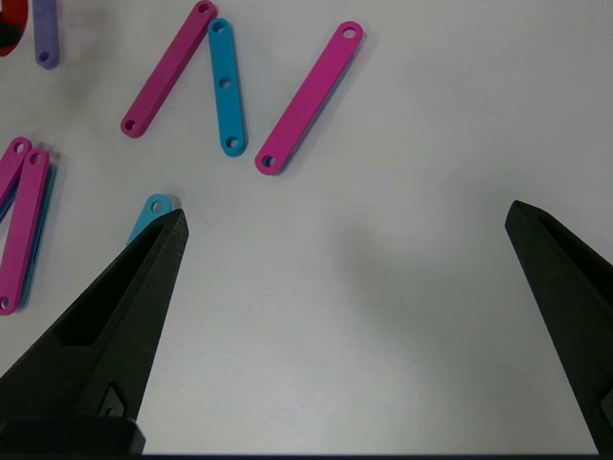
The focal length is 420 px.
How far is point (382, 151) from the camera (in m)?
0.290
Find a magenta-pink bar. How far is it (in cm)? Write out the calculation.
Pixel: (35, 165)
Endpoints: (4, 314), (40, 148)
Span in the image = sqrt((40 - 4)^2 + (314 - 148)^2) = 170 px
Physical span: about 12.8 cm
Depth = focal length * physical span / span in the image = 420 * 12.8 / 170 = 31.6 cm
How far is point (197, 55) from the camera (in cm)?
33.3
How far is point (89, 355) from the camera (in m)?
0.073
